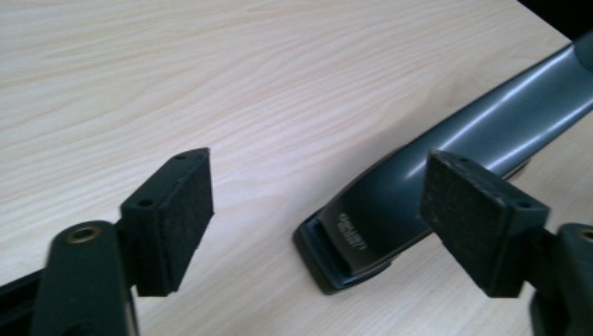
Out of point x=46, y=17 and point x=225, y=280, the one further from the camera is point x=46, y=17.
Point x=69, y=128 appears at a camera distance of 20.2 cm.
The extra depth of point x=245, y=107 over point x=81, y=233 is 17.5 cm.
Measured point to point, point x=376, y=290 and point x=81, y=233 are 17.0 cm apart.
Of point x=385, y=126 and point x=376, y=290, the one nearer the lens is point x=376, y=290.
